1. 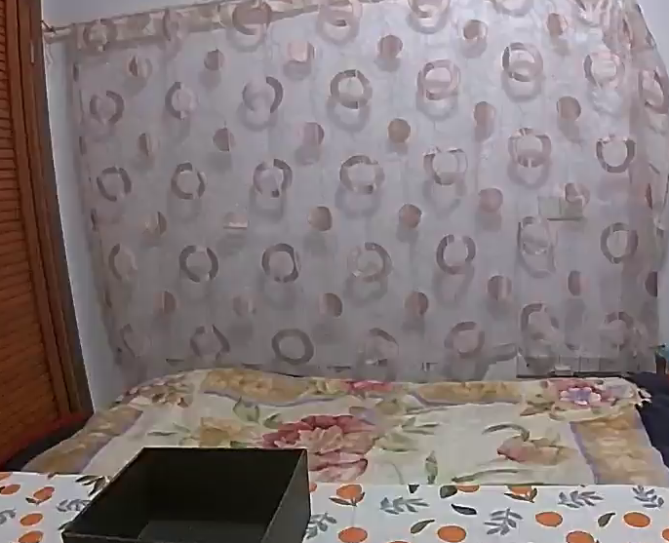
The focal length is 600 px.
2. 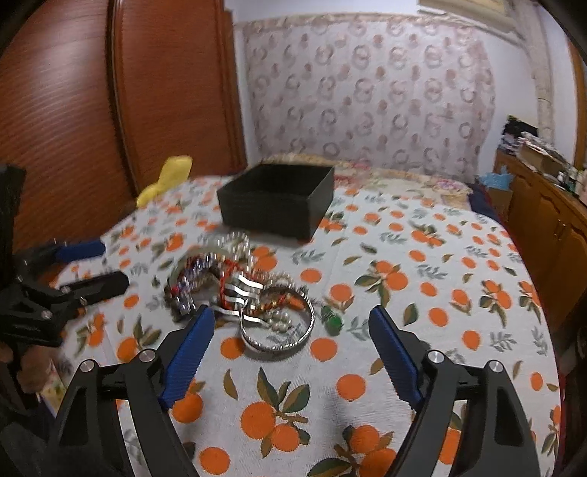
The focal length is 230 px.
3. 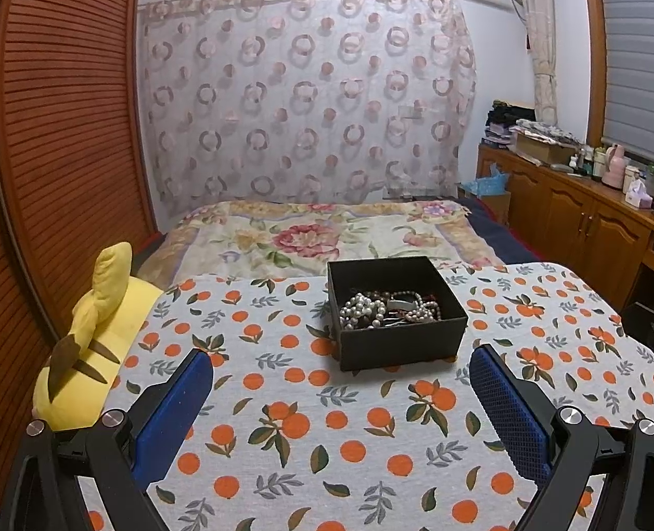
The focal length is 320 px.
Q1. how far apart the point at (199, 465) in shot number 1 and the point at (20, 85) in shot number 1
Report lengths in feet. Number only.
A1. 4.2

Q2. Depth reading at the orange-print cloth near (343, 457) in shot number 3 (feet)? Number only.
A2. 0.7

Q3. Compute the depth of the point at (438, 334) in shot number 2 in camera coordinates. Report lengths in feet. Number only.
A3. 0.5

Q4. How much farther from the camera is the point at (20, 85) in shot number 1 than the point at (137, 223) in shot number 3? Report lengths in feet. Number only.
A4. 0.7

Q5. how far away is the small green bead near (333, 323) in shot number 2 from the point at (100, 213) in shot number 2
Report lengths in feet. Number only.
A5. 3.0

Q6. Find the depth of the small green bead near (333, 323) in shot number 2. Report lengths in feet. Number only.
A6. 0.6

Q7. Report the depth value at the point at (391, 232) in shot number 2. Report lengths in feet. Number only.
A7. 0.9

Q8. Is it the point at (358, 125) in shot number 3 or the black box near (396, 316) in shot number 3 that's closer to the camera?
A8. black box near (396, 316) in shot number 3

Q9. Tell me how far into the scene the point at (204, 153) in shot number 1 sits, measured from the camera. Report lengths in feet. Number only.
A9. 7.4

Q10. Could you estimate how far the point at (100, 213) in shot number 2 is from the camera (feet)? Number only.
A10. 2.2

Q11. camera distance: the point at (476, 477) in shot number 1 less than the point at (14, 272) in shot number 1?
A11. Yes.

